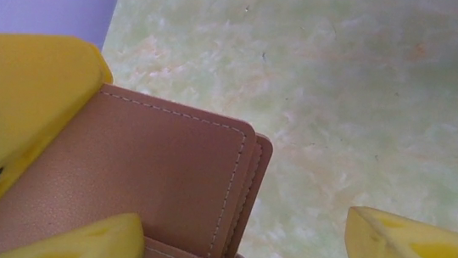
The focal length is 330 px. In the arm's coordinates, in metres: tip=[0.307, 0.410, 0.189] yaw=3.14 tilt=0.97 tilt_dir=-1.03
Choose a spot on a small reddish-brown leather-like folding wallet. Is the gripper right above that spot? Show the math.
Small reddish-brown leather-like folding wallet: pixel (185, 167)
Spot straight below the gripper: (243, 225)
Offset right in the image ≈ -0.009 m
Offset up in the image ≈ 0.016 m
Image right, in the arm's axes = (cos(yaw), sin(yaw)) = (cos(3.14), sin(3.14)) = (-1.000, 0.002)
Image up, in the arm's axes = (-sin(yaw), cos(yaw)) = (-0.002, -1.000)
Move = offset right × image right + offset up × image up = -0.009 × (-1.000, 0.002) + 0.016 × (-0.002, -1.000) = (0.009, -0.016) m
Goal = tip + move = (0.307, 0.410) + (0.009, -0.016) = (0.316, 0.394) m
Distance to move = √(0.009² + (-0.016)²) = 0.018 m
Lined up (within 0.02 m)? 0.018 < 0.02, so yes
